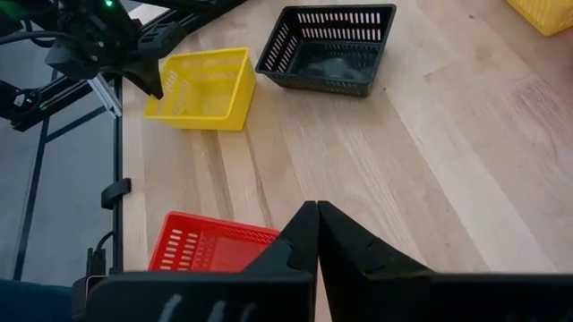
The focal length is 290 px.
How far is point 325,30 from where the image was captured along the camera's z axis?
0.403 m

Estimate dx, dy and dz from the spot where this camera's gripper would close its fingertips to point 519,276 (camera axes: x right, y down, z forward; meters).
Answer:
(0.018, -0.005, -0.074)

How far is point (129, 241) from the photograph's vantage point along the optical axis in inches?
16.31

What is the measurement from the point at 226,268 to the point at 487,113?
1.107 ft

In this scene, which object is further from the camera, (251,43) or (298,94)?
(251,43)

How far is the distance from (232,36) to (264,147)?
23.6 cm

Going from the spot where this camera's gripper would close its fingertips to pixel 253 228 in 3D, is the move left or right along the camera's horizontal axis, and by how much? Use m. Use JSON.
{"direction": "left", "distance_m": 0.044}

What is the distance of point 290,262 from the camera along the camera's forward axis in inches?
2.44

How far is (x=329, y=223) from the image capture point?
85 mm

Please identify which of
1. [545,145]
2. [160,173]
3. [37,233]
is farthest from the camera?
[37,233]

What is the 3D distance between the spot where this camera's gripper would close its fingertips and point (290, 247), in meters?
0.042

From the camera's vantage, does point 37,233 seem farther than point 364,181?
Yes

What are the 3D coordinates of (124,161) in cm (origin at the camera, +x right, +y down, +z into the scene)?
(-27.2, -0.3, 48.2)

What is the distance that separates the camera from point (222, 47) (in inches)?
19.61

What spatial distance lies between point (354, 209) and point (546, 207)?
0.171m

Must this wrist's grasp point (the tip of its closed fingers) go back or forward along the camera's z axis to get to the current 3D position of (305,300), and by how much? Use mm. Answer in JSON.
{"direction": "back", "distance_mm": 73}

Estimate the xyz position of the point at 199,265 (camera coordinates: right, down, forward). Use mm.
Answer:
(-108, 125, 356)

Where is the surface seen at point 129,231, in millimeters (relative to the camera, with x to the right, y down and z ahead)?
(-230, 99, 422)

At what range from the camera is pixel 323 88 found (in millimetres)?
371

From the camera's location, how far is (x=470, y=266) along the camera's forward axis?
263mm

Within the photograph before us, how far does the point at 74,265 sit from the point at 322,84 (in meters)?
1.854

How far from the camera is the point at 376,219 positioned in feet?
1.007

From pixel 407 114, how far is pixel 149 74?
34.3 centimetres

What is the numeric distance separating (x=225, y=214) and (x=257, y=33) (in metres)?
0.302

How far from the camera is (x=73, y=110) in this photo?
219.1 centimetres

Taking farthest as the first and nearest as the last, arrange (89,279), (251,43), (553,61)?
(251,43), (89,279), (553,61)

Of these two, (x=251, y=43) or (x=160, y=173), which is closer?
(x=160, y=173)
